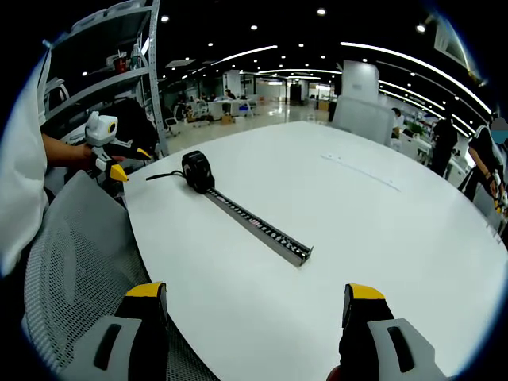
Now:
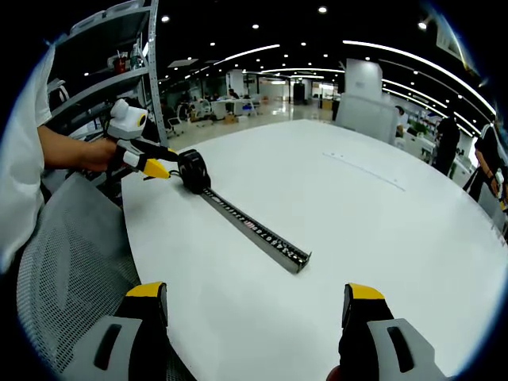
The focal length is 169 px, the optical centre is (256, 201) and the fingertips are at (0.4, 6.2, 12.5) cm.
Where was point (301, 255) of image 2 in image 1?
[304, 249]
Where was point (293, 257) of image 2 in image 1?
[296, 251]
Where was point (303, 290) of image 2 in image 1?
[305, 284]
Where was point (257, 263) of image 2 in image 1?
[263, 257]
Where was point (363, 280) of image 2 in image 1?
[363, 280]
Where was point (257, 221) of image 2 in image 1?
[261, 218]
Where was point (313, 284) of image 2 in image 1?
[314, 276]
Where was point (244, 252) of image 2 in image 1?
[247, 248]
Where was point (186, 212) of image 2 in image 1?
[190, 210]
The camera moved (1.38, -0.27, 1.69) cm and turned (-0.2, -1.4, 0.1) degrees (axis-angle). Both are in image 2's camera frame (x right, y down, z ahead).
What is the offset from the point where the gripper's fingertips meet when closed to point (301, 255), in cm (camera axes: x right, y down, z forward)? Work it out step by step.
Match in image 1: (304, 249)
Lens distortion: small
With the camera's turn undone = (304, 249) rotated by (0.2, 1.4, -0.1) degrees = (309, 249)
Shift in x = 309 - 301 = 8 px, too small to triangulate
Depth: about 20.0 cm
Right of the camera: about 5.7 cm
Down from the camera: about 6.8 cm
From the fingertips = (right, down, depth) - fingertips = (5.7, 6.8, 20.0) - (0.4, 6.2, 12.5) = (5.3, 0.6, 7.5) cm
Would the fingertips close on that exact spot? no
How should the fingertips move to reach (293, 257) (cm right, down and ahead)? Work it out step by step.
Match in image 1: (296, 251)
Lens distortion: small
With the camera's turn undone = (296, 251) rotated by (0.2, 1.4, -0.1) degrees = (300, 251)
Shift in x = 300 - 293 = 7 px, too small to triangulate
Depth: about 19.9 cm
Right of the camera: about 4.6 cm
Down from the camera: about 7.0 cm
From the fingertips = (right, down, depth) - fingertips = (4.6, 7.0, 19.9) - (0.4, 6.2, 12.5) = (4.2, 0.8, 7.4) cm
Would the fingertips close on that exact spot? no
